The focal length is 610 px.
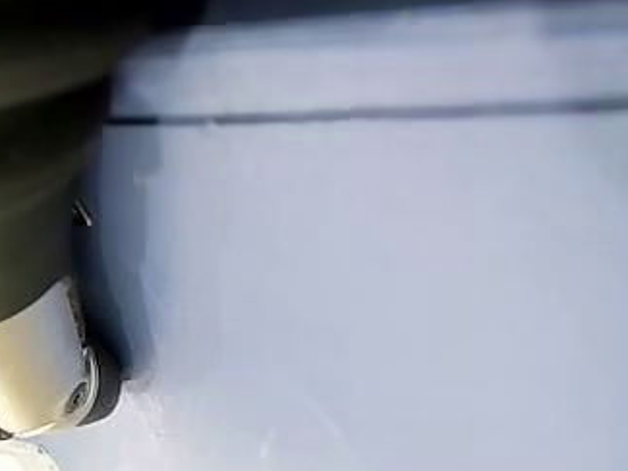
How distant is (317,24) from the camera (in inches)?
2.53

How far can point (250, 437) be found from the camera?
0.313 ft

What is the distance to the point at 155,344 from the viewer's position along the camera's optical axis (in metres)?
0.092

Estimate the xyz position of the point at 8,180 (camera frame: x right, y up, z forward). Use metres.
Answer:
(-0.033, 0.006, 0.063)

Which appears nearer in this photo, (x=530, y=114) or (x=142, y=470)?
(x=530, y=114)

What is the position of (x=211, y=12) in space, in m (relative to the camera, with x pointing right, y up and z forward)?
(-0.011, 0.024, 0.068)

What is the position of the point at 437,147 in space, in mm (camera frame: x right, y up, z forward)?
(12, 9, 67)

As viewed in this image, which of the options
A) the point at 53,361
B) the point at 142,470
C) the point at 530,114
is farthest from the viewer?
the point at 142,470

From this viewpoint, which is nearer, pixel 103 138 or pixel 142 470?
pixel 103 138

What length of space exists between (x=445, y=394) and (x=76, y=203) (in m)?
0.054

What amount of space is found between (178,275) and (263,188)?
19mm

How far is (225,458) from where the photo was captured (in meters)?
0.100

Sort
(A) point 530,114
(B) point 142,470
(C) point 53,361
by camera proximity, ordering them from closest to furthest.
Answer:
(A) point 530,114
(C) point 53,361
(B) point 142,470

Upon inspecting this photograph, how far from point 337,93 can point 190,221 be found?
2.5 cm

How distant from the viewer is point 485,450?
83 mm

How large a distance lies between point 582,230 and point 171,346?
0.056 meters

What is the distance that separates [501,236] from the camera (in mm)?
69

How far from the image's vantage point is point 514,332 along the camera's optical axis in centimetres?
7.4

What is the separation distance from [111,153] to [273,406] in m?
0.044

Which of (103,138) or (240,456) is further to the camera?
(240,456)

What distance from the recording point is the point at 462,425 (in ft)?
0.270

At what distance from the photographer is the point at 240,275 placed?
8.1 cm

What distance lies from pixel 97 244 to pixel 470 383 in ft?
0.173
